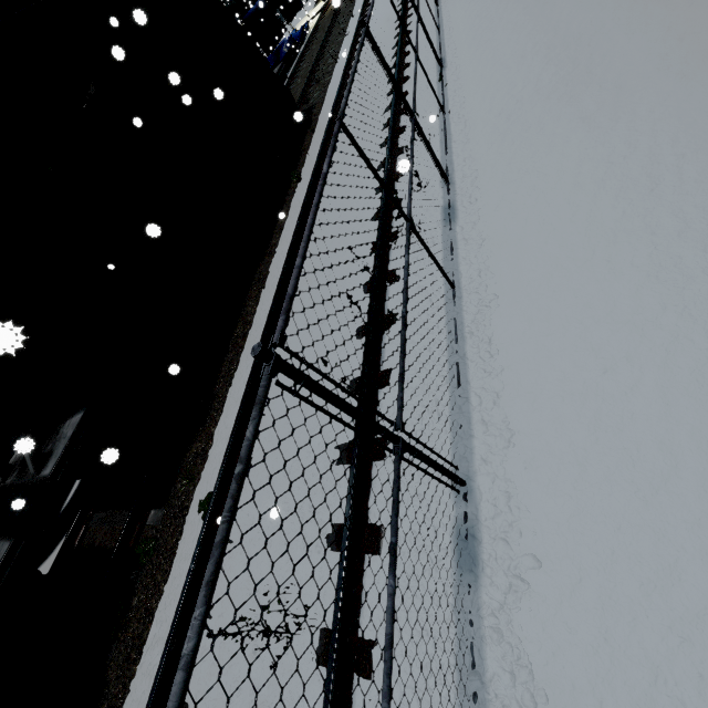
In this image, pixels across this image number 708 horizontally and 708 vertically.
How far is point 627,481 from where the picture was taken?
224 centimetres

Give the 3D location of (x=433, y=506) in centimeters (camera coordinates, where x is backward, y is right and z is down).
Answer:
(-279, 62, 120)

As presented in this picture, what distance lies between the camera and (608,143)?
3820 mm

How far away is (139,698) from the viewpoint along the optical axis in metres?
3.70

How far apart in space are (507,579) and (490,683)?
1.85 ft

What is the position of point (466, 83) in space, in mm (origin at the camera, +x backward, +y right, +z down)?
(-6371, 2021, -4868)

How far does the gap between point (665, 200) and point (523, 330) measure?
1.65 meters

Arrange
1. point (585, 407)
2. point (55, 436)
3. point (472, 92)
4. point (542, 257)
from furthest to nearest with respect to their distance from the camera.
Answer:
1. point (472, 92)
2. point (55, 436)
3. point (542, 257)
4. point (585, 407)

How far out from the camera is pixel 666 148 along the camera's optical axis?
342 centimetres

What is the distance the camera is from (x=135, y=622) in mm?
4383

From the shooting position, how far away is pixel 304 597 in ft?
10.1

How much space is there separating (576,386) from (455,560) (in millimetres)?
1574

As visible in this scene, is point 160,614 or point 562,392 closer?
point 562,392

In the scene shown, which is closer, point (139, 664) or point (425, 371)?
point (425, 371)

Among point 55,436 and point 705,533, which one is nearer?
point 705,533

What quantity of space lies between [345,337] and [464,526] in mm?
2618

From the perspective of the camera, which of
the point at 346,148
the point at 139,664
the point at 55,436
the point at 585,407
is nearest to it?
the point at 585,407

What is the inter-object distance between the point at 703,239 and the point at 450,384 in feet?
7.34

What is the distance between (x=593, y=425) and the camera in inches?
98.8

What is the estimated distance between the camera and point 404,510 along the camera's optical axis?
2883 mm

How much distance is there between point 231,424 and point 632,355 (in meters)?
4.79

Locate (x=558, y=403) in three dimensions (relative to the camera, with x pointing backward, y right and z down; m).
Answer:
(-2.73, 1.57, 0.38)

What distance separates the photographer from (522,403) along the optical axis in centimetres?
288
